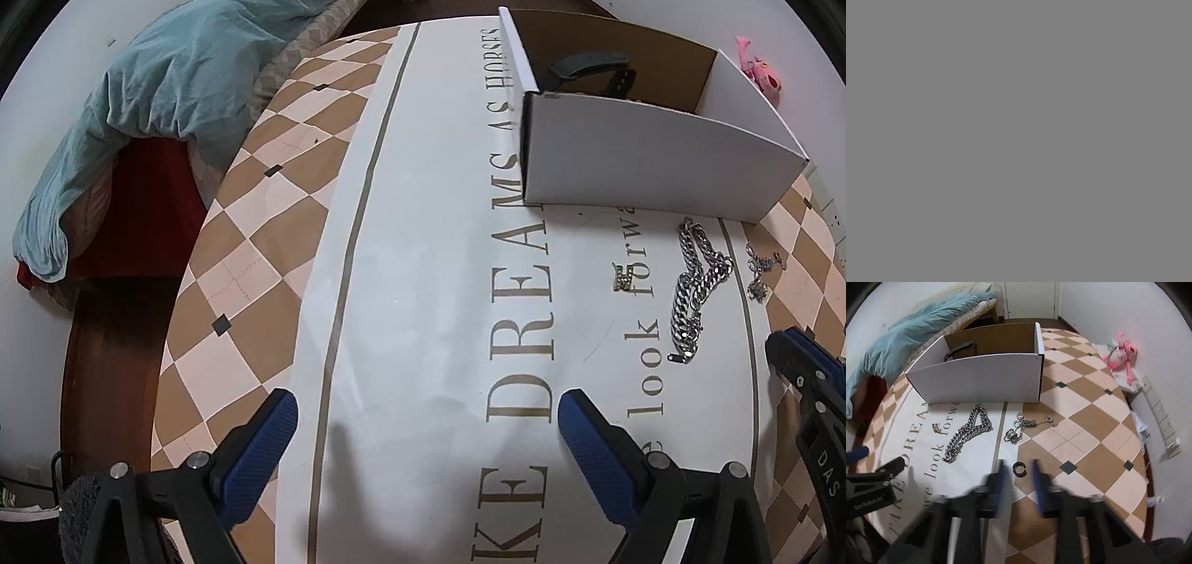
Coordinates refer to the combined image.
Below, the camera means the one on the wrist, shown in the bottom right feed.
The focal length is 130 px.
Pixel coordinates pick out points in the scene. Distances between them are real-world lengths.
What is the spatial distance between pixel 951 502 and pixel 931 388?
15.4 cm

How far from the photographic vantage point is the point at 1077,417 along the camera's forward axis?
15.6 cm

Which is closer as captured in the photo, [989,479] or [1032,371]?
[989,479]

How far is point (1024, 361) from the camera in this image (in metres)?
0.116

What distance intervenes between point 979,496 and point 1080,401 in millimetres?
166

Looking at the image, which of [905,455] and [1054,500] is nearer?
[1054,500]

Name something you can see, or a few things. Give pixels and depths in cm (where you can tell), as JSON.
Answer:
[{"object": "heavy silver chain", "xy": [969, 429]}, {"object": "white cardboard box", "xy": [984, 377], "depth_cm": 13.7}, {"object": "black C-shaped ring", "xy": [1019, 469]}, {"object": "patterned tablecloth", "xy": [1073, 420], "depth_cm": 15.4}, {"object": "small gold charm", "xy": [937, 427], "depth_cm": 16.1}]

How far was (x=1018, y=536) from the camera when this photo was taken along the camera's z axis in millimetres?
96

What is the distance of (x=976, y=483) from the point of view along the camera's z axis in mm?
125

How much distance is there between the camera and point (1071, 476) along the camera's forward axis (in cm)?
12.2

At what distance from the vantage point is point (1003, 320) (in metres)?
1.676

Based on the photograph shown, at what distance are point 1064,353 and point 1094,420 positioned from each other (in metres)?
0.167

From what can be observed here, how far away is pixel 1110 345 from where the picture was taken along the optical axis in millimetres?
617

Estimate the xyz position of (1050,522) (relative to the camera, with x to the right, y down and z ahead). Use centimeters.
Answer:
(3.1, 8.7, 10.2)

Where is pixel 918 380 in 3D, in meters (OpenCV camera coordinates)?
(-0.135, -0.067, 0.135)

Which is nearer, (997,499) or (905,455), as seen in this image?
(997,499)

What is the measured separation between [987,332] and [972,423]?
0.533 ft

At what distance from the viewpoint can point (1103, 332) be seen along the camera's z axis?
0.702 meters
